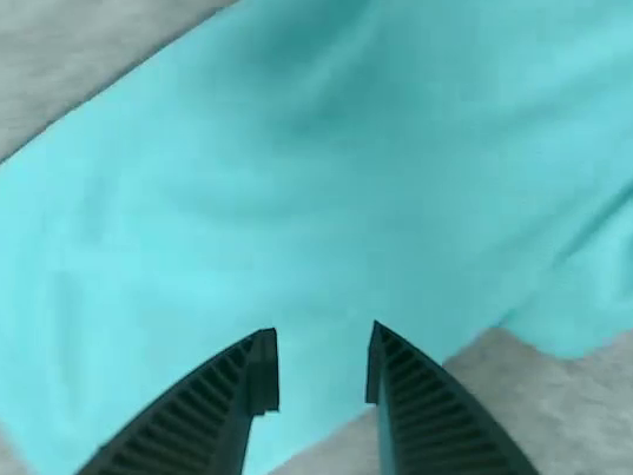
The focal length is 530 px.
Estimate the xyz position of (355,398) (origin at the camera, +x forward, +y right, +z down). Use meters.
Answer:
(0.211, 0.016, 0.064)

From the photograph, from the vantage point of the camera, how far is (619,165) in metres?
0.191

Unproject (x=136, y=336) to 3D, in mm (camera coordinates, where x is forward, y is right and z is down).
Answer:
(207, -71, 39)

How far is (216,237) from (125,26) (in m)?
0.080

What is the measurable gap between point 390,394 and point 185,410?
1.55 inches

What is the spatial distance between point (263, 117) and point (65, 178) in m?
0.077

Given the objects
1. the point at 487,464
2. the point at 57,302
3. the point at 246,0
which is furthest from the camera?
the point at 57,302

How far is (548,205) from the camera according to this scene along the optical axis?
0.192 m

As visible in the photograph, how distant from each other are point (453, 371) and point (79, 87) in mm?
176

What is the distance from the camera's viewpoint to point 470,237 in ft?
0.649

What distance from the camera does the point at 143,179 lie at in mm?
196

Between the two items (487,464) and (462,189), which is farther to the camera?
(462,189)

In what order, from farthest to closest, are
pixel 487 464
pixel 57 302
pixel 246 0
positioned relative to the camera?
pixel 57 302
pixel 246 0
pixel 487 464

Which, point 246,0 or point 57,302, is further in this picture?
point 57,302

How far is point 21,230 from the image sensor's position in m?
0.200

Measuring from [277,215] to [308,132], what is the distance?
3.2 cm

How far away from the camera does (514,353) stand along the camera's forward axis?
207mm

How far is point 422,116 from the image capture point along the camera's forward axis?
190 millimetres

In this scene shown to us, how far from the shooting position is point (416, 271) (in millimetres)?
200

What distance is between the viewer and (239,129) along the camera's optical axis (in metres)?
0.191

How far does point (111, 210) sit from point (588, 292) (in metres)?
0.181

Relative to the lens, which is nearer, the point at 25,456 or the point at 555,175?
the point at 555,175

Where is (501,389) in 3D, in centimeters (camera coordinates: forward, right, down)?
(21.0, 7.3, 6.0)
